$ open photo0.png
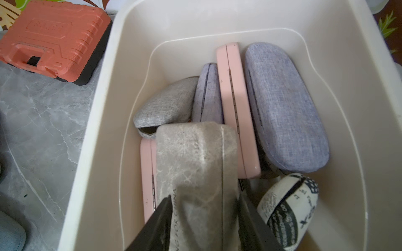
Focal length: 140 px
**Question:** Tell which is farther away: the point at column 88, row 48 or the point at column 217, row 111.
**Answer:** point at column 88, row 48

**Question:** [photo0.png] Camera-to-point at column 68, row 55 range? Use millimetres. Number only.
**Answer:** 318

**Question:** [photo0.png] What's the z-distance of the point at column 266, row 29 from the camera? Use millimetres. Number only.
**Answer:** 180

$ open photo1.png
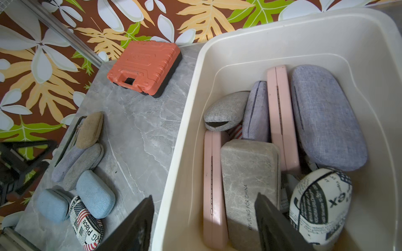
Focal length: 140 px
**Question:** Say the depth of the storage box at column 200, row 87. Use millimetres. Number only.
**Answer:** 218

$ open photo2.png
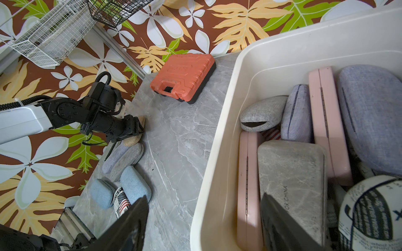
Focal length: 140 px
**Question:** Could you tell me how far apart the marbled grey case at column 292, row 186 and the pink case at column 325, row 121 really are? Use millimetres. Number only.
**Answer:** 99

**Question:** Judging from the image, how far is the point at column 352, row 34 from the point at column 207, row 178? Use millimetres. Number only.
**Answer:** 265

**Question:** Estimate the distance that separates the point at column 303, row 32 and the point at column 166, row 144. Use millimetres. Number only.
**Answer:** 442

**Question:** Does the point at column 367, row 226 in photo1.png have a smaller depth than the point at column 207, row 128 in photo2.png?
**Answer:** yes

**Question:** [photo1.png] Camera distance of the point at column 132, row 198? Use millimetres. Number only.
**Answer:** 374

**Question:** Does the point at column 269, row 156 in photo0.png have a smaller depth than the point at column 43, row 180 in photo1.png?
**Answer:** yes

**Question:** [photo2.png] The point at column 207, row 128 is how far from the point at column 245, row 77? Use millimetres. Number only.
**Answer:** 218

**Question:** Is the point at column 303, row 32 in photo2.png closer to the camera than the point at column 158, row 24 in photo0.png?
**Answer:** no

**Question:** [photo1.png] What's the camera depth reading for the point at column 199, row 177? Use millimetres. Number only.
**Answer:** 211

